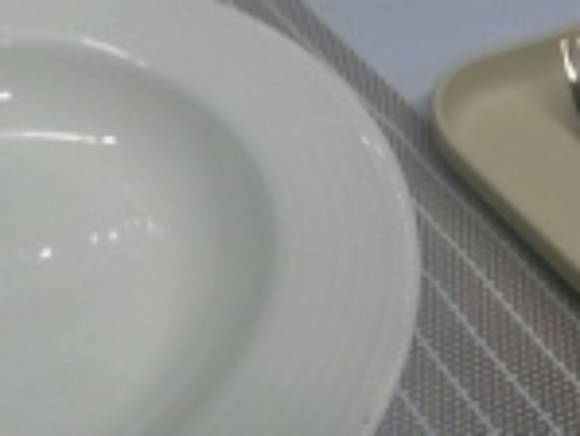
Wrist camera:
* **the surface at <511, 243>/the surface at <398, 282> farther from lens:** The surface at <511, 243>.
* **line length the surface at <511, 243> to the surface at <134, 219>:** 102 mm.
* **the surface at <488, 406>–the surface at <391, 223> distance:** 48 mm.
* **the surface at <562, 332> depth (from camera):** 216 mm.
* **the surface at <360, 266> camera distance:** 183 mm.
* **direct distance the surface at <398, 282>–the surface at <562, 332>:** 60 mm.
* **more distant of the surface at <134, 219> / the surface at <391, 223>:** The surface at <134, 219>.
